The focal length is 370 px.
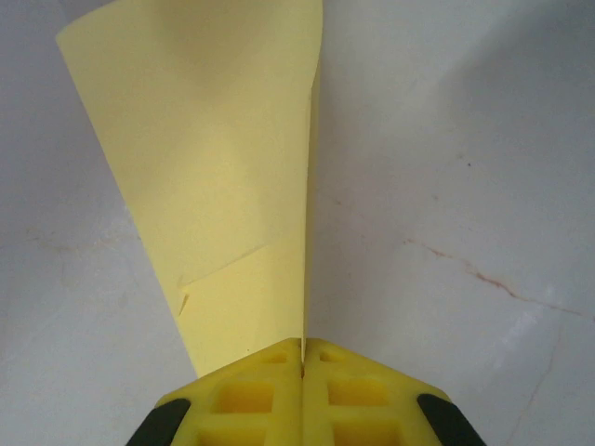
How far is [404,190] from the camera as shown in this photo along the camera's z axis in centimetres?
11.8

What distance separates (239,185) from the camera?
0.400 ft

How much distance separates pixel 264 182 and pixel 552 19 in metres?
0.110

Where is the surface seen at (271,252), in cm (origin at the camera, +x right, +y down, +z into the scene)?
(-0.8, 1.0, 11.8)

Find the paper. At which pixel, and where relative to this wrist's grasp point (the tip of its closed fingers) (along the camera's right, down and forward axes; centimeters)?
[233, 186], offset (-2.3, -4.7, 2.8)

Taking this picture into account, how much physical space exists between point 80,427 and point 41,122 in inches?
4.19

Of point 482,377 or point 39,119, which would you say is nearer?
point 482,377

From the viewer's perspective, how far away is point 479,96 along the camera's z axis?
0.119 metres

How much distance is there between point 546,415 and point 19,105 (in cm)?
20.4

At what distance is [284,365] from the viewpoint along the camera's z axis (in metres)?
0.076

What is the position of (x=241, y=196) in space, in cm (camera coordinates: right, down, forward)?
(-1.9, -0.9, 12.1)

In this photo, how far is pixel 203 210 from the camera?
4.80 inches

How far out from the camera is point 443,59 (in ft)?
0.400

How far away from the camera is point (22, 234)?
127 mm

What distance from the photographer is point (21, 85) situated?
0.441 feet

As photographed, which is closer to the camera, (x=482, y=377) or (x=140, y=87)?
(x=482, y=377)
